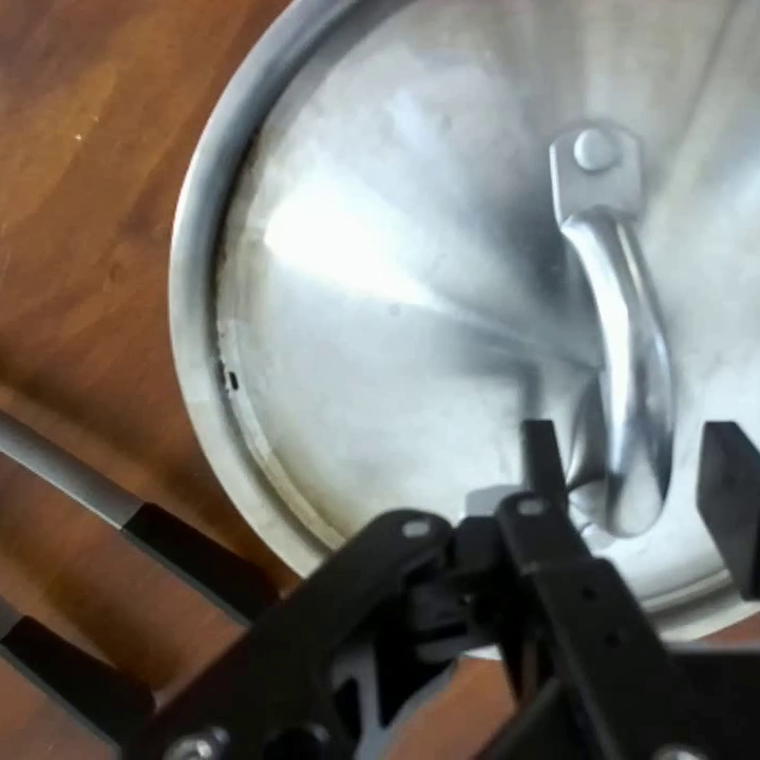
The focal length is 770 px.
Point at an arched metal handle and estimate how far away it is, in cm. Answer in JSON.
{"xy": [624, 436], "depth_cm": 15.7}
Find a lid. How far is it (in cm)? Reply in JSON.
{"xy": [572, 214], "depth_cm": 16.1}
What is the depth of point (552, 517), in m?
0.124
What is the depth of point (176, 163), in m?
0.251
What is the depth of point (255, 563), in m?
0.313
